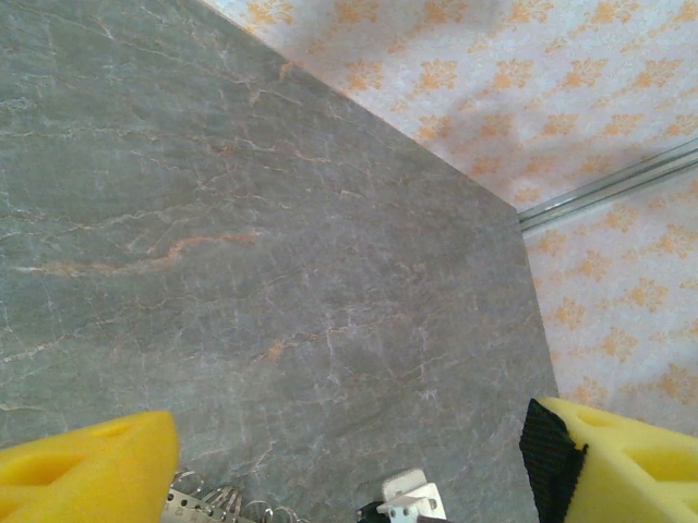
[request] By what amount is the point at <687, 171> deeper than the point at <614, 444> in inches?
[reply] 24.2 inches
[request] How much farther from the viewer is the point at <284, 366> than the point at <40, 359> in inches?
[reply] 4.4 inches
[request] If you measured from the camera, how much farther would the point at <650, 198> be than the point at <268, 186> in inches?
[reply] 11.9 inches
